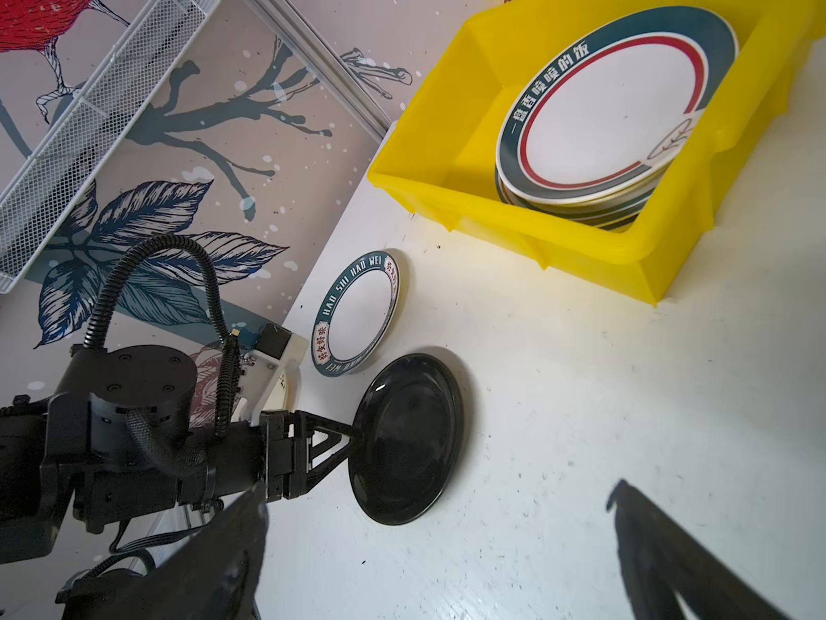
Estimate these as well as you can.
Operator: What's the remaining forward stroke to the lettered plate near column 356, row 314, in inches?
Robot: around 15.0 in
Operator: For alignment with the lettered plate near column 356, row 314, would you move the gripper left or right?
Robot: left
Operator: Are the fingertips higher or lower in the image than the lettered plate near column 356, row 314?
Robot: lower
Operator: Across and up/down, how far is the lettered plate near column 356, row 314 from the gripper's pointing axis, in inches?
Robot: 4.6 in left; 5.9 in down
